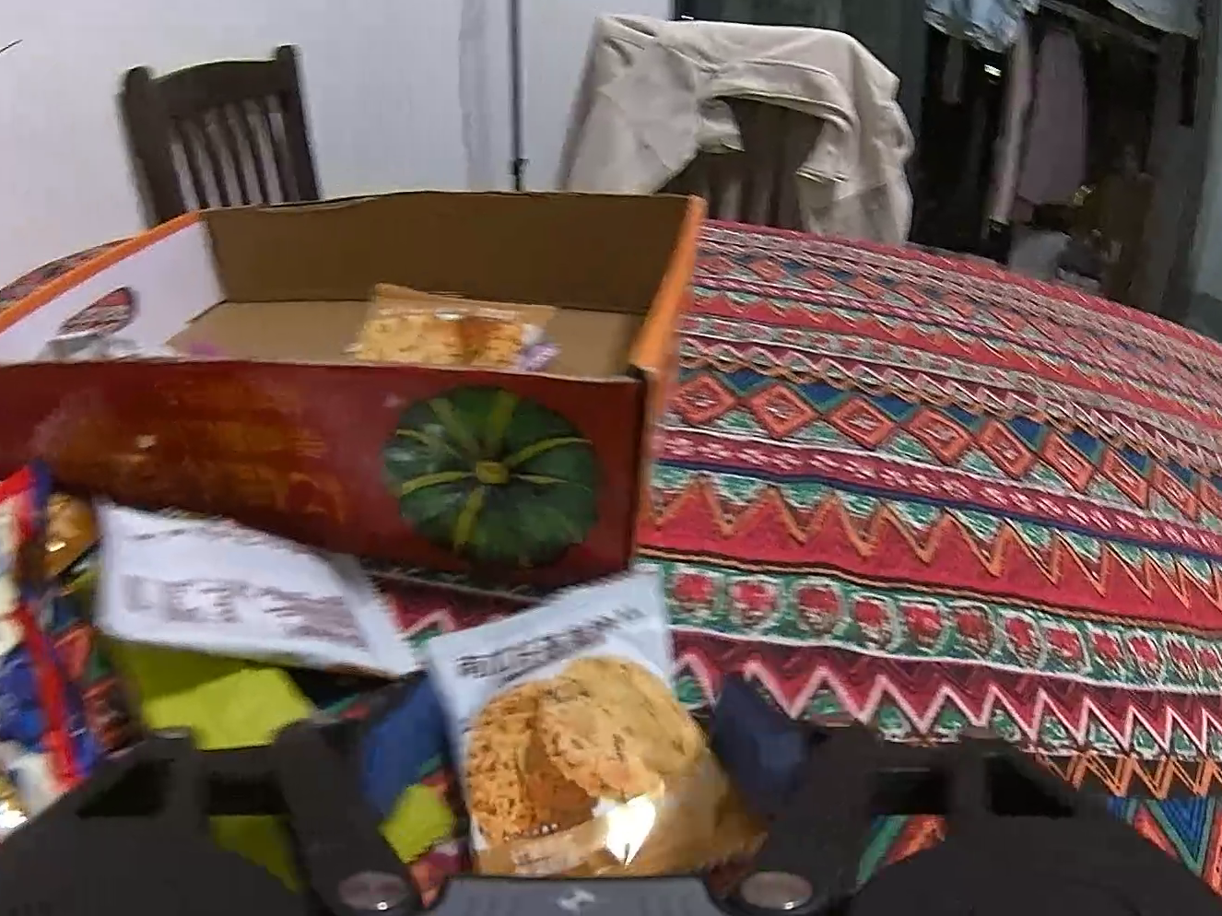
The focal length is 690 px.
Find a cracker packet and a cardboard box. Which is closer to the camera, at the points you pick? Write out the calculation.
Cracker packet: at (588, 775), depth ≈ 11.5 cm
Cardboard box: at (445, 467), depth ≈ 17.6 cm
Depths: 11.5 < 17.6
Answer: cracker packet
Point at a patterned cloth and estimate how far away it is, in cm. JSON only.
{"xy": [946, 497], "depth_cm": 23.6}
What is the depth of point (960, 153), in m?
2.361
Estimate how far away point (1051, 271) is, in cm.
277.2
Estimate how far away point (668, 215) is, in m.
0.330
